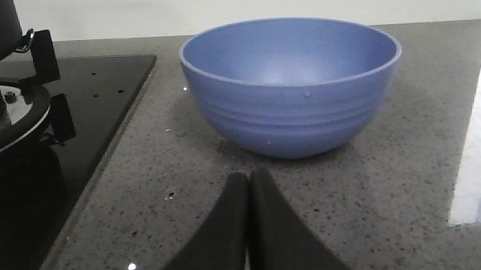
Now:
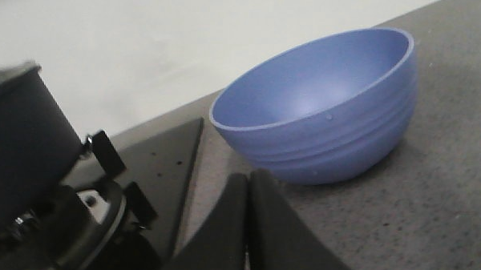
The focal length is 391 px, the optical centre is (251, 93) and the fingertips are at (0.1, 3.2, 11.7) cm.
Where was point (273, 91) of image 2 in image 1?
[246, 53]
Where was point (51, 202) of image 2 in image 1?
out of view
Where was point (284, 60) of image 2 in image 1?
[268, 26]
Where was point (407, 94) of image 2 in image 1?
[379, 97]
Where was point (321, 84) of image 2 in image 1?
[295, 62]
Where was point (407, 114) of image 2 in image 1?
[370, 116]
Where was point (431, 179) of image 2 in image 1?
[368, 182]
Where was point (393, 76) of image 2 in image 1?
[377, 75]
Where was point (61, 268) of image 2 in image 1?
out of view
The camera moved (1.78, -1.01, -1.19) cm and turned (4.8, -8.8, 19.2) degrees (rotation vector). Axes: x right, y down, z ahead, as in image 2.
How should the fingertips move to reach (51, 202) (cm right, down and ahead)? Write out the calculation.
Same point in image 1: out of view, so can't triangulate
Depth by eye ≈ 32.3 cm
Right of the camera ≈ -16.3 cm
Down from the camera ≈ 8.9 cm
From the fingertips = (right, down, depth) − fingertips = (-16.3, 8.9, 32.3) − (0.1, 3.2, 11.7) = (-16.4, 5.7, 20.6) cm
Is that point where the fingertips would close? no
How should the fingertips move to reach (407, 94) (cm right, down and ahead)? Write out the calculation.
Same point in image 1: (379, 97)
Lens distortion: small
Corrected for the turn = (379, 97) rotated by (-4.8, 8.8, -19.2) degrees = (448, 75)
Parallax in x = 448 − 407 = 41 px
Pixels from centre = 448 − 251 = 197 px
Depth = (focal length × move right − pixels from centre × move ahead) ÷ parallax = (391 × 1.78 − 197 × (-1.19)) ÷ 41 = (695.98 − (-234.43)) ÷ 41 = 930.41 ÷ 41 = 22.7 cm
Right of the camera = (x − centre x) × depth ÷ focal length = (407 − 251) × 22.7 ÷ 391 = 9.1 cm
Down from the camera = (y − centre y) × depth ÷ focal length = (94 − 93) × 22.7 ÷ 391 = 0.1 cm
From the fingertips = (right, down, depth) − fingertips = (9.1, 0.1, 22.7) − (0.1, 3.2, 11.7) = (9.0, -3.1, 11.0) cm
Is that point where the fingertips would close? no
